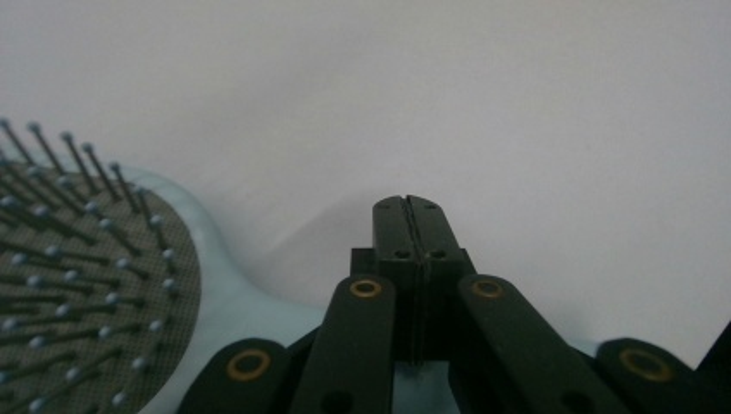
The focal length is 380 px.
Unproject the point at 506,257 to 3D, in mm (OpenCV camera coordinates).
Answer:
(44, 16, 117)

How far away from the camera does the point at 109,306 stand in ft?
0.262

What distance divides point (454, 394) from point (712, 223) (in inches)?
4.56

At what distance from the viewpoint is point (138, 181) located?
94 mm

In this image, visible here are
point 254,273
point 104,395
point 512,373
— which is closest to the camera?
point 512,373

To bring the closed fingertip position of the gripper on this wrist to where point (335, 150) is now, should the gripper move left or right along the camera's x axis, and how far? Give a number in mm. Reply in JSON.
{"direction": "left", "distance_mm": 20}

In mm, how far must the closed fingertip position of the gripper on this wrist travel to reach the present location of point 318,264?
26

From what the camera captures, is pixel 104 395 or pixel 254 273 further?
pixel 254 273

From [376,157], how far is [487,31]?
0.075 metres

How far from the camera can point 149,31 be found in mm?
144

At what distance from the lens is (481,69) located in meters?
0.145

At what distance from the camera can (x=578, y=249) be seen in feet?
0.393

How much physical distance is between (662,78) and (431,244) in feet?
0.453

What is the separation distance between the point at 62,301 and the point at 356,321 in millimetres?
66

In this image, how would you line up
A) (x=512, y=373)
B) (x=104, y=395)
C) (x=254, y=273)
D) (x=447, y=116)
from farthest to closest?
(x=447, y=116) > (x=254, y=273) > (x=104, y=395) > (x=512, y=373)

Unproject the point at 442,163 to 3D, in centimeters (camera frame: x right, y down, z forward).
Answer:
(2.6, -1.5, 12.9)

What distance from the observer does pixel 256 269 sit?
4.43 inches

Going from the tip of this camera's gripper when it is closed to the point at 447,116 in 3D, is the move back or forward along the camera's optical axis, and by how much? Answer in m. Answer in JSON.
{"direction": "forward", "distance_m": 0.023}

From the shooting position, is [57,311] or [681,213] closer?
[57,311]

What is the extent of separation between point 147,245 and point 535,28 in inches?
6.37

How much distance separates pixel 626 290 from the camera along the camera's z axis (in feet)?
0.379

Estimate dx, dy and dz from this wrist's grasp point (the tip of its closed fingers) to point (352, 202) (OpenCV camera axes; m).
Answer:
(-0.014, -0.009, 0.008)

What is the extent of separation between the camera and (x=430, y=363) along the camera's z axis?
0.269 feet

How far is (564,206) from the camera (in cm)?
12.5

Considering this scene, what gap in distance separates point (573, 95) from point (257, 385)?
0.483 feet

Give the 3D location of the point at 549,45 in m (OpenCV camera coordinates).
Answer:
(0.074, -0.066, 0.151)

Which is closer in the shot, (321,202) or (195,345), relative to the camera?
(195,345)
